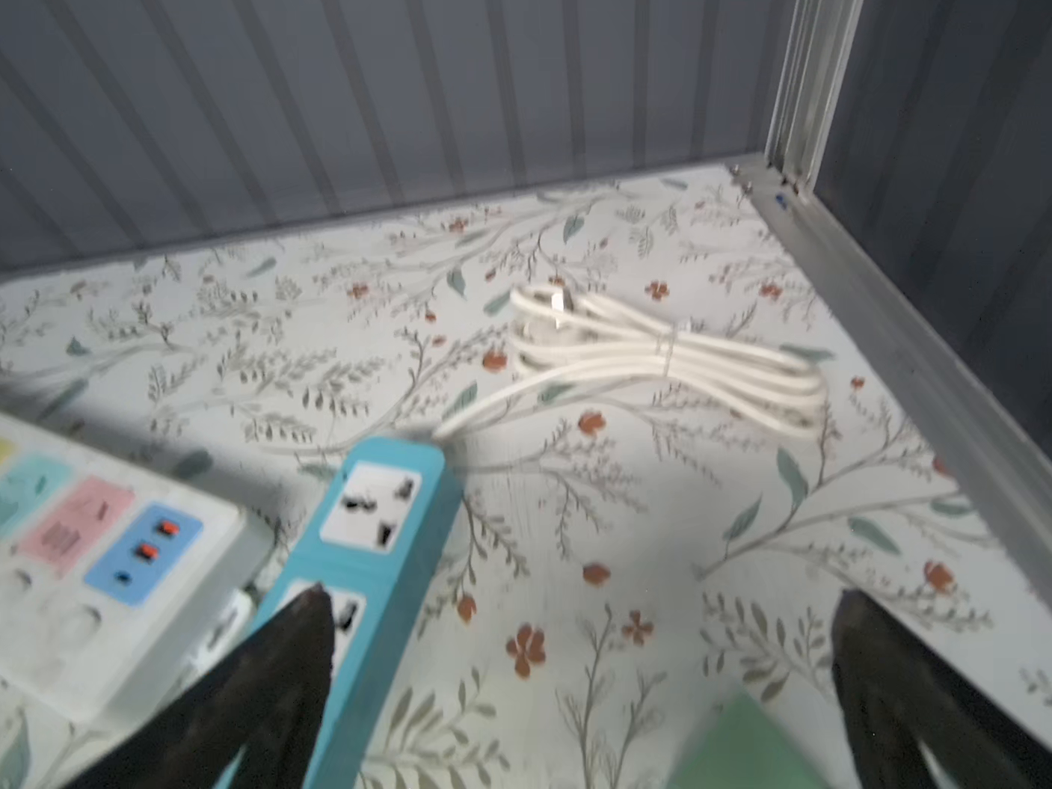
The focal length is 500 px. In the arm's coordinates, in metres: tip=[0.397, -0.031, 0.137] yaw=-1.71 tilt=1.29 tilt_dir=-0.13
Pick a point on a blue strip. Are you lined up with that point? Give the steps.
Blue strip: at (390, 537)
Spot straight below the gripper: (596, 753)
Offset right in the image ≈ -0.083 m
Offset up in the image ≈ 0.063 m
Image right, in the arm's axes = (cos(yaw), sin(yaw)) = (cos(-1.71), sin(-1.71)) = (-0.139, -0.990)
Image up, in the arm's axes = (-sin(yaw), cos(yaw)) = (0.990, -0.139)
Move = offset right * image right + offset up * image up = -0.083 * (-0.139, -0.990) + 0.063 * (0.990, -0.139) = (0.074, 0.073) m
Goal = tip + move = (0.397, -0.031) + (0.074, 0.073) = (0.471, 0.042) m
Length of the move = sqrt(0.074^2 + 0.073^2) = 0.104 m
Lined up (within 0.02 m)? 0.104 >= 0.02, so no
